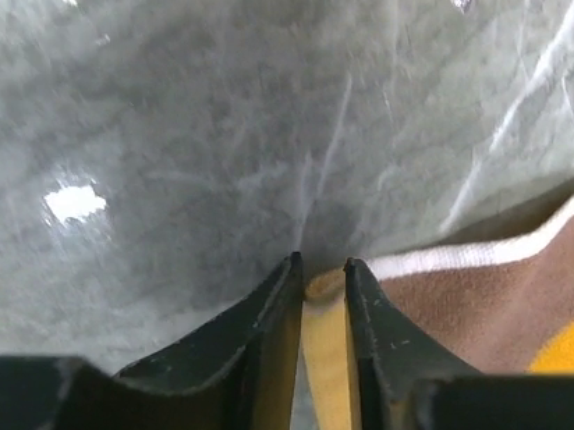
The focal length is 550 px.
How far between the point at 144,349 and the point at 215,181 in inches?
2.11

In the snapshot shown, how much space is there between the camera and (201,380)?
0.071 meters

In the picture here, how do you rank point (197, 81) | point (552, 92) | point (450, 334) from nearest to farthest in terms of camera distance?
point (197, 81), point (552, 92), point (450, 334)

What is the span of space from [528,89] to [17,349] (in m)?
0.152

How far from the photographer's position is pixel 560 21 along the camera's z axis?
136 millimetres

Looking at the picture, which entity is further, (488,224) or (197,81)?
(488,224)

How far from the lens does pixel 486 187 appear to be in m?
0.155

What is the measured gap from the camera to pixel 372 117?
0.138 metres

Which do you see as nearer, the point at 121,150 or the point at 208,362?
the point at 208,362

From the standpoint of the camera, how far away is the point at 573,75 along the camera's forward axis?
0.144 metres

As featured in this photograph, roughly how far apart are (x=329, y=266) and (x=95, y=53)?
0.081 metres

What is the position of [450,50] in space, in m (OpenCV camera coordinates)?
(0.041, -0.042, 0.134)

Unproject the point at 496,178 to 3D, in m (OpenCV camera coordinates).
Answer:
(0.062, -0.011, 0.155)

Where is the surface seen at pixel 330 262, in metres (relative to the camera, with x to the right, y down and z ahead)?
(0.013, 0.013, 0.156)

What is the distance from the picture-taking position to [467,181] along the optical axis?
0.153 metres

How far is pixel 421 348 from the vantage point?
0.084 meters

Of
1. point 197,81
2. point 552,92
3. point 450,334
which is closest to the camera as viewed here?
point 197,81

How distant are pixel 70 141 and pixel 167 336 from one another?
6.0 centimetres

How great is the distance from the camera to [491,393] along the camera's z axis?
3.2 cm

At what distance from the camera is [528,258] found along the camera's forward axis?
0.163m

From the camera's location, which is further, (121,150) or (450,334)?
(450,334)

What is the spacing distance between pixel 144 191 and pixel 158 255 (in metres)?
0.018

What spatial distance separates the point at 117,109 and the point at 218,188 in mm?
30
